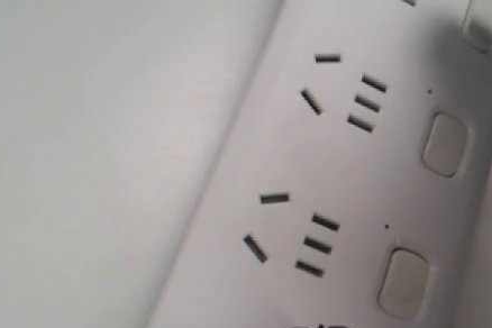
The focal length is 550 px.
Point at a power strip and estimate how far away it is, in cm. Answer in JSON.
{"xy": [334, 219], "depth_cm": 14.7}
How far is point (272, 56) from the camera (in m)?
0.158
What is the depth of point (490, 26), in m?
0.174
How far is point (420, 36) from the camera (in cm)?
16.5
